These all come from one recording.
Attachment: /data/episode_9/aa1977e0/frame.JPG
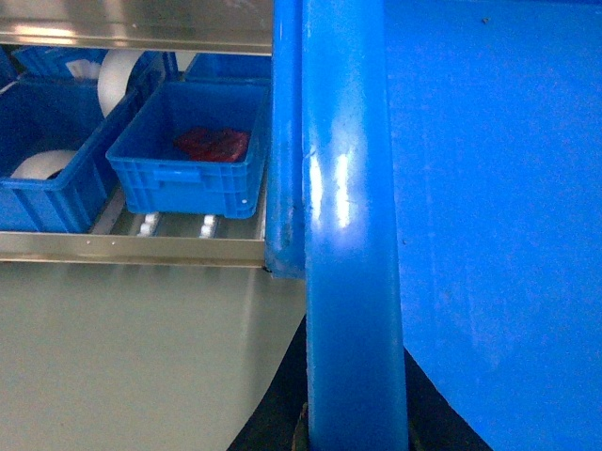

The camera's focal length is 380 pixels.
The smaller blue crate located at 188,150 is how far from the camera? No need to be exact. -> 111 centimetres
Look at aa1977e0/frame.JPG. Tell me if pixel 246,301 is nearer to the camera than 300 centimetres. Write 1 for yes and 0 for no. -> 1
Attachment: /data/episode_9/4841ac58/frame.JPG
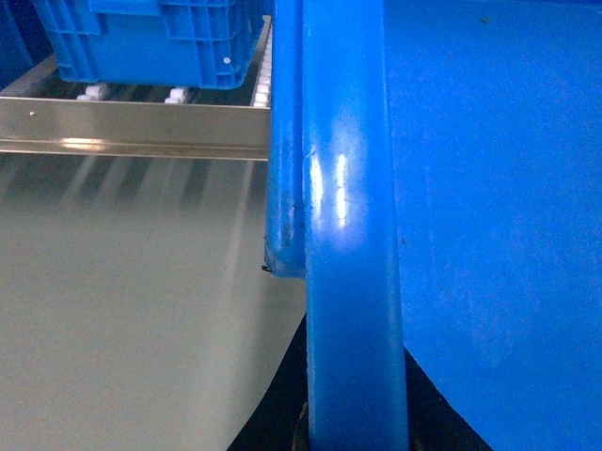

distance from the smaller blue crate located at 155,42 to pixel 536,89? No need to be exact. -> 58 centimetres
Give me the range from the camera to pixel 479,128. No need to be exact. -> 24 centimetres
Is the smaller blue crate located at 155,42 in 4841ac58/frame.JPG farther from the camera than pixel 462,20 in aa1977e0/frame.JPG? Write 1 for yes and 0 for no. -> 1
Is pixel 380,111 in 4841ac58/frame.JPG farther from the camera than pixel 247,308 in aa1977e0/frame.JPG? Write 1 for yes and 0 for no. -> 0
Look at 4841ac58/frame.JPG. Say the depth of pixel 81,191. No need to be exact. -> 98 centimetres
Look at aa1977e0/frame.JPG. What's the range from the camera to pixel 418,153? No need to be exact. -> 24 centimetres
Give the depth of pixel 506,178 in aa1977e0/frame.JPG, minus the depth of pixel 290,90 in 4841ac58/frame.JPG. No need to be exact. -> 16 centimetres
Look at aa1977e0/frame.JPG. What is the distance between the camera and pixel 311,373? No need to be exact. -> 7 centimetres
